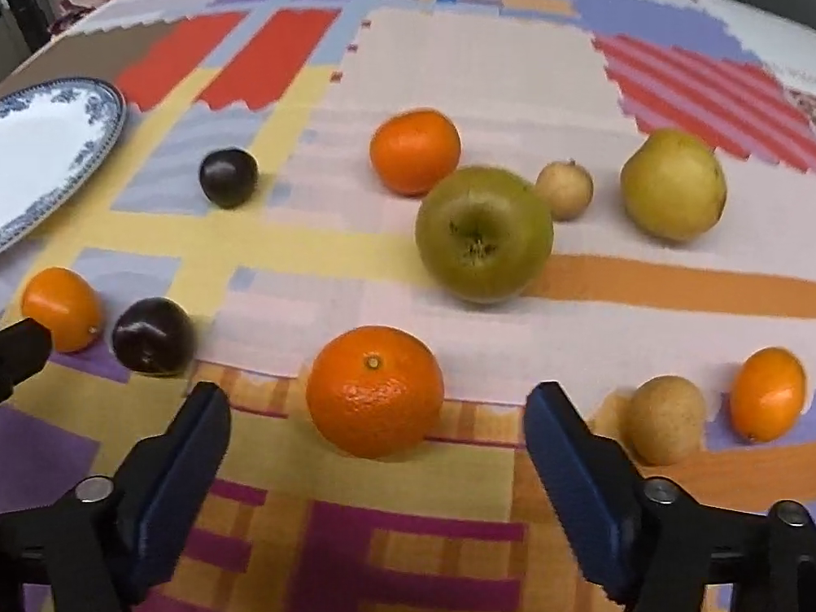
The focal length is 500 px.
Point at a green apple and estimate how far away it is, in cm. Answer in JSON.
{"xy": [484, 233], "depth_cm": 16.2}
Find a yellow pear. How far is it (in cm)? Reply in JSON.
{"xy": [675, 185], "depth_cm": 17.9}
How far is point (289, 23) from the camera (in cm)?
38.9
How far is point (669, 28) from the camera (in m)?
0.396
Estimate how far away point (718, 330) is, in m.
0.171
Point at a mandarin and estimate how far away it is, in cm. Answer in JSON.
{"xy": [374, 392], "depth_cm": 13.0}
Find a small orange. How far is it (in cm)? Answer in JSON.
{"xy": [769, 394], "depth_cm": 12.5}
